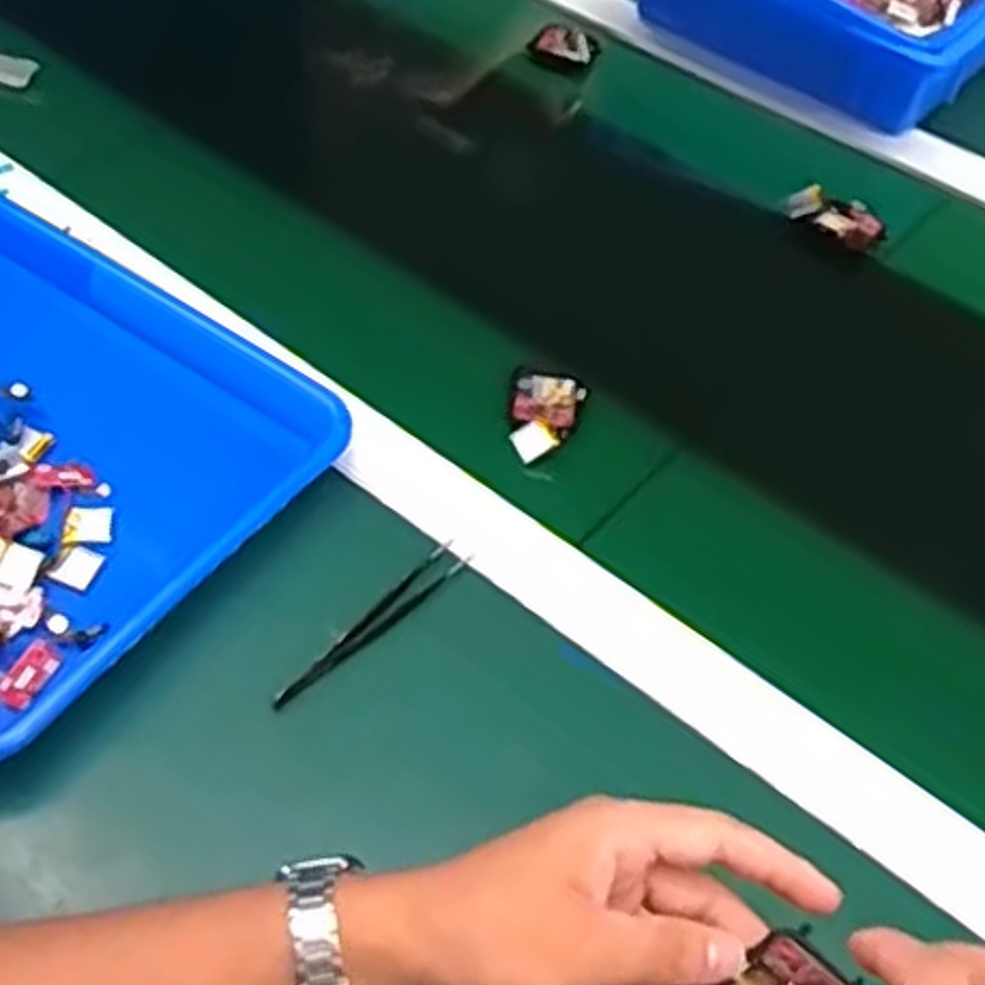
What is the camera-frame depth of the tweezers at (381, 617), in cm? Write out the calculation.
Edges: (272, 709), (454, 555)
True span parallel to the image plane ≈ 10.8 cm
Span in pixels = √((454 - 272)² + (709 - 555)²) = 238 px
Focal length ≈ 1230 px
Distance = focal length · true span / span in pixels = 1230 · 10.8 / 238 = 55.8 cm
